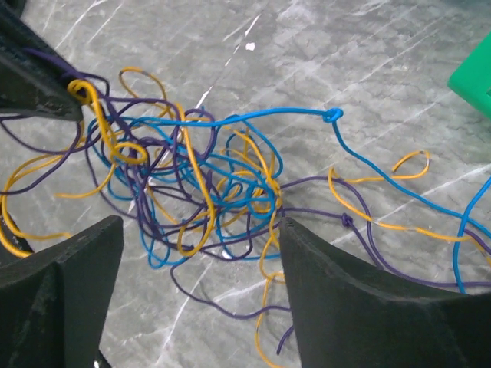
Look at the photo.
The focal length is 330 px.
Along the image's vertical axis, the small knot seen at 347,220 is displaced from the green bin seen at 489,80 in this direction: down.
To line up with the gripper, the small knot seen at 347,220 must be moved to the left in this image.
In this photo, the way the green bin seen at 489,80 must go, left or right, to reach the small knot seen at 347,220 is left.
